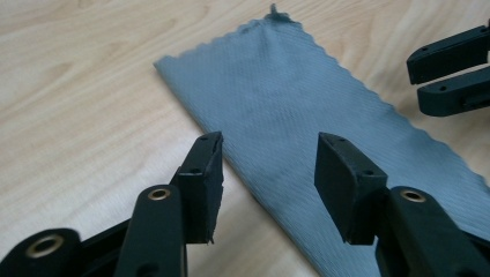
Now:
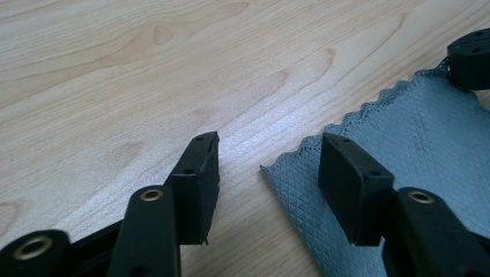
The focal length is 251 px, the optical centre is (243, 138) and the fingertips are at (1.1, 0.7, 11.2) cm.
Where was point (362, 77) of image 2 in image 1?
[227, 20]
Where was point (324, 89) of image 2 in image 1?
[201, 28]
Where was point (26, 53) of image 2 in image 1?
out of view
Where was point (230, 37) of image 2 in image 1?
[136, 2]
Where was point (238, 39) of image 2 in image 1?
[141, 3]
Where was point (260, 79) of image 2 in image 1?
[156, 24]
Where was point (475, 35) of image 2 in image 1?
out of view
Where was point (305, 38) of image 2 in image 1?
[190, 1]
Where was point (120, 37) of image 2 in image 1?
[52, 5]
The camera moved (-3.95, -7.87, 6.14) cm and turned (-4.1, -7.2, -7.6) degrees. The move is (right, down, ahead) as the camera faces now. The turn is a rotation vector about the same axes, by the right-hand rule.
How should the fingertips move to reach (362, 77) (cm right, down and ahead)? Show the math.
Match in image 1: (227, 20)
Lens distortion: small
Without the rotation = (227, 20) rotated by (4.1, 7.2, 7.6) degrees = (276, -2)
Disparity in x = 276 − 362 = -86 px
Pixels from centre = 276 − 243 = 33 px
Depth = (focal length × move right − pixels from centre × move ahead) ÷ disparity = (251 × (-3.95) − 33 × 6.14) ÷ (-86) = (-991.45 − 202.62) ÷ (-86) = -1194.07 ÷ (-86) = 13.9 cm
Right of the camera = (x − centre x) × depth ÷ focal length = (362 − 243) × 13.9 ÷ 251 = 6.6 cm
Down from the camera = (y − centre y) × depth ÷ focal length = (77 − 138) × 13.9 ÷ 251 = -3.4 cm
From the fingertips = (right, down, depth) − fingertips = (6.6, -3.4, 13.9) − (1.1, 0.7, 11.2) = (5.5, -4.1, 2.7) cm
Between the fingers? no
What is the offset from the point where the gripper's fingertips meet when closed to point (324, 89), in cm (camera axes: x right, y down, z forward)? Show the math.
Match in image 1: (201, 28)
Lens distortion: small
Without the rotation = (201, 28) rotated by (4.1, 7.2, 7.6) degrees = (248, 4)
Disparity in y = 4 − 89 = -85 px
Pixels from centre = 4 − 138 = -134 px
Depth = (focal length × move down − pixels from centre × move ahead) ÷ disparity = (251 × (-7.87) − (-134) × 6.14) ÷ (-85) = (-1975.37 − (-822.76)) ÷ (-85) = -1152.61 ÷ (-85) = 13.6 cm
Right of the camera = (x − centre x) × depth ÷ focal length = (324 − 243) × 13.6 ÷ 251 = 4.4 cm
Down from the camera = (y − centre y) × depth ÷ focal length = (89 − 138) × 13.6 ÷ 251 = -2.7 cm
From the fingertips = (right, down, depth) − fingertips = (4.4, -2.7, 13.6) − (1.1, 0.7, 11.2) = (3.3, -3.4, 2.4) cm
Between the fingers? no
